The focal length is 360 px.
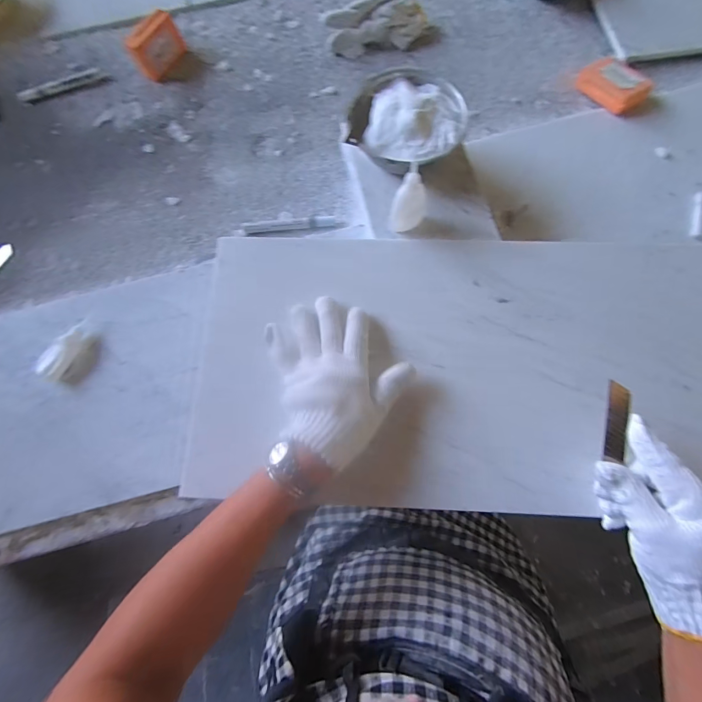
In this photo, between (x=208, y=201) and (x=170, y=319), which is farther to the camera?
(x=208, y=201)

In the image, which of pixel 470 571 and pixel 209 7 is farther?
pixel 209 7

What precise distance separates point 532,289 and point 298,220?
0.341 m

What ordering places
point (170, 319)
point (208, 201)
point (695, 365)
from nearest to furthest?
1. point (695, 365)
2. point (170, 319)
3. point (208, 201)

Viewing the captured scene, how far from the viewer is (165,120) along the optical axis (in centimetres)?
62.7

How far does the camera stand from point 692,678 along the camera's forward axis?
0.880 feet

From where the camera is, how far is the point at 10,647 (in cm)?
128.8

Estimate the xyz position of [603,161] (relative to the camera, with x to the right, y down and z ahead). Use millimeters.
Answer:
(393, -293, 554)

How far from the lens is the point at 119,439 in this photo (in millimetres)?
468

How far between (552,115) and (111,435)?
32.50 inches

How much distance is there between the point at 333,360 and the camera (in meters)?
0.373

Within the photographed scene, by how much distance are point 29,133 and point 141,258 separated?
0.332 m

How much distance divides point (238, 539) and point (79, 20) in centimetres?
95.5

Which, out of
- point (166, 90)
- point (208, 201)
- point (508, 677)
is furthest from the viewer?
point (166, 90)

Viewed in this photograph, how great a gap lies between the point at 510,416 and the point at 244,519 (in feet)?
0.950

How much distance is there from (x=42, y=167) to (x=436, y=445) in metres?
0.764

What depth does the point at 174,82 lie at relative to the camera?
65.0 cm

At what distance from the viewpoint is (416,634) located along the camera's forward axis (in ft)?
1.044

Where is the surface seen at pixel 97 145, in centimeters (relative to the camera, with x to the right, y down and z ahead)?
(-42.4, -34.2, 61.5)

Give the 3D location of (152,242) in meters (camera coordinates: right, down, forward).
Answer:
(-0.305, -0.166, 0.563)

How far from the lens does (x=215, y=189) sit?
586 mm

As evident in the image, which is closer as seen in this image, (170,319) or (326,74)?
(170,319)

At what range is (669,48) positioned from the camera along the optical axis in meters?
0.604
